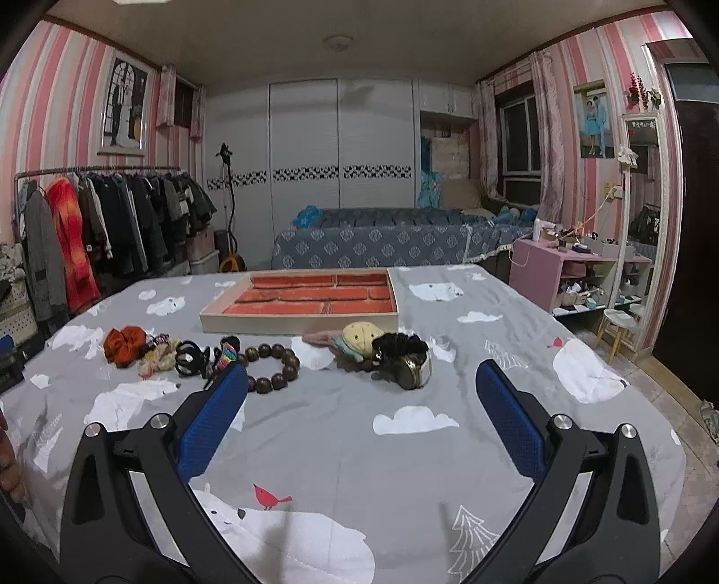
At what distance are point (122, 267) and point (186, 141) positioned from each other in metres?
2.340

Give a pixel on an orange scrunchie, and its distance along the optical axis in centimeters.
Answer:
[124, 344], 31.4 centimeters

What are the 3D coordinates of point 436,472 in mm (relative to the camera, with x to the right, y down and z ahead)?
(63, 152, 183)

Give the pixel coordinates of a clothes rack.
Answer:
(113, 225)

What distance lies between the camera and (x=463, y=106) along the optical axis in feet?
10.461

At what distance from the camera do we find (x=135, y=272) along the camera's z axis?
5.007ft

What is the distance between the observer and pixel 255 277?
642 mm

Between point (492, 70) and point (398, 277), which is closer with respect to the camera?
point (398, 277)

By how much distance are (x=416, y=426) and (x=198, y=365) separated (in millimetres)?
269

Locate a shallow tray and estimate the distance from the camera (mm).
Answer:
(297, 322), 412 mm

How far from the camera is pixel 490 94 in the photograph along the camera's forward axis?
2689 millimetres

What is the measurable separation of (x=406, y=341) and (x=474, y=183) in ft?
12.903

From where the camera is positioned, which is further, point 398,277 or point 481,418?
point 398,277

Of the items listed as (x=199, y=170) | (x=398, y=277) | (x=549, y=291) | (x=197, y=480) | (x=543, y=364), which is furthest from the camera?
(x=199, y=170)

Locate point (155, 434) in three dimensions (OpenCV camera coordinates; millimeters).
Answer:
(-56, 41, 52)

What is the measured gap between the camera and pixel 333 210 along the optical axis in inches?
136.73

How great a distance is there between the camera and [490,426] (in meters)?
0.221

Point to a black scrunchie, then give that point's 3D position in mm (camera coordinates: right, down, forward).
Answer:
(400, 348), at (46, 69, 299)

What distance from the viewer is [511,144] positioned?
114.57 inches

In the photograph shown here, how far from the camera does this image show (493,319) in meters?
0.430

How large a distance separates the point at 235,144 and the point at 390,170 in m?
2.186

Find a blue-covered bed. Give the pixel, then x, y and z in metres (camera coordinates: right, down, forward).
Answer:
(382, 243), at (0.151, -0.270, 1.747)

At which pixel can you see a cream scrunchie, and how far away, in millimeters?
[155, 360], 307 millimeters
